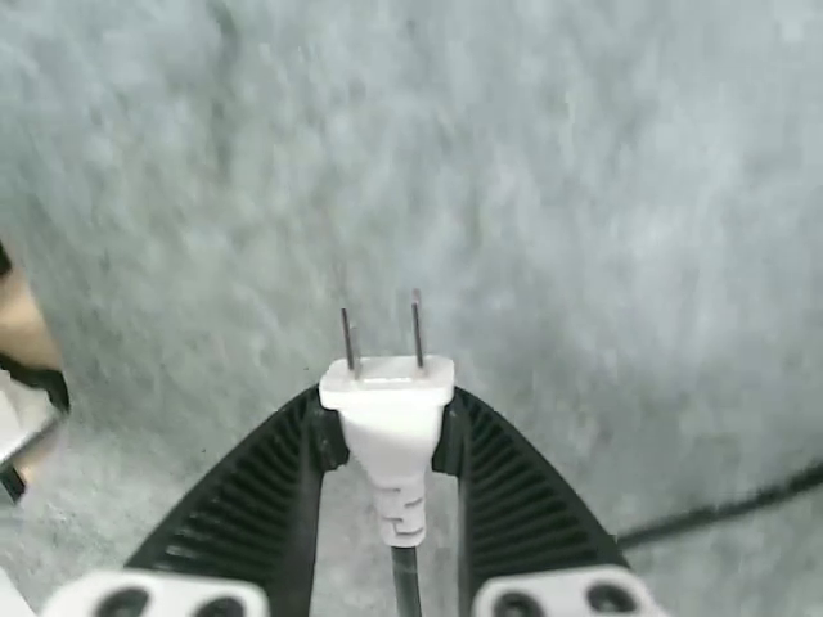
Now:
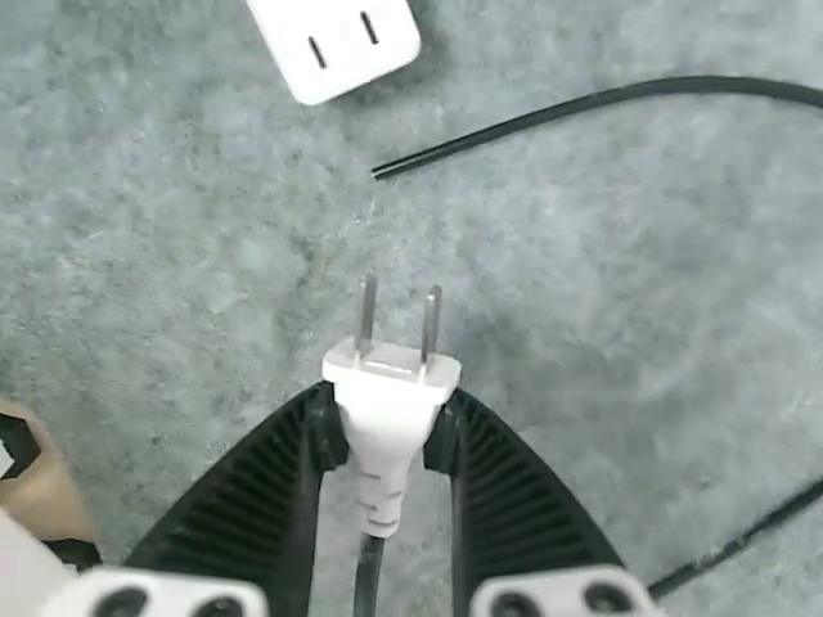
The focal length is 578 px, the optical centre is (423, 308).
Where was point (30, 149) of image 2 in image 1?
out of view
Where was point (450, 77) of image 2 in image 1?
out of view
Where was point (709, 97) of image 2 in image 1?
out of view
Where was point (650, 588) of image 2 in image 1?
[653, 524]
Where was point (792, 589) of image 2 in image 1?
out of view
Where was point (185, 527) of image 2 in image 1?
on the gripper
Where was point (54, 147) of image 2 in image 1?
out of view
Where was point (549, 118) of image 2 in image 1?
out of view
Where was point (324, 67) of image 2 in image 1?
out of view
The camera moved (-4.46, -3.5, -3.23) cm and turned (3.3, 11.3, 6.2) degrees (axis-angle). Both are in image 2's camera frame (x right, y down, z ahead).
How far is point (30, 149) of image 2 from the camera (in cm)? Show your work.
Match in image 1: out of view, so can't triangulate
Depth by eye ≈ 14.7 cm
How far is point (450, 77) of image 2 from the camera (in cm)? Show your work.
Match in image 1: out of view, so can't triangulate
Depth by eye ≈ 14.5 cm
